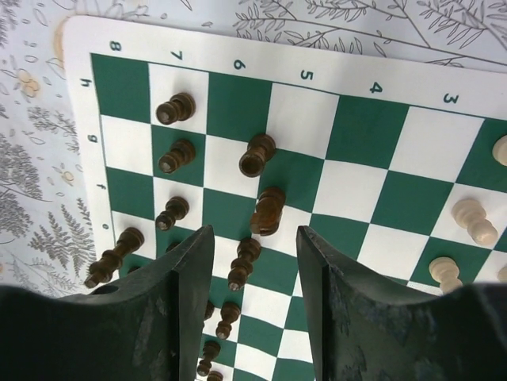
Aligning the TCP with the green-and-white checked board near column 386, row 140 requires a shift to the right.
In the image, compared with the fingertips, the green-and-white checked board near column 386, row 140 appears higher.
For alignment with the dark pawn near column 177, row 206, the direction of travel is left.
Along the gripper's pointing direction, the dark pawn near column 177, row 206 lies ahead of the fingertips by 49 millimetres.
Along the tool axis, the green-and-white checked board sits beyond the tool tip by 51 millimetres.
